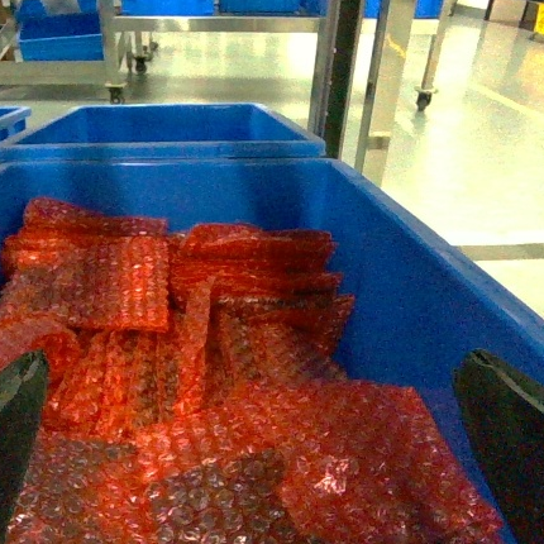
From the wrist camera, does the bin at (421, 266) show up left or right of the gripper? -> My answer: right.
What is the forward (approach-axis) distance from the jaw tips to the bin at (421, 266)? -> The bin at (421, 266) is 0.186 metres ahead.
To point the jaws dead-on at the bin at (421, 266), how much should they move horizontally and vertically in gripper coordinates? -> You'd move 0.121 metres to the right and 0.091 metres down.
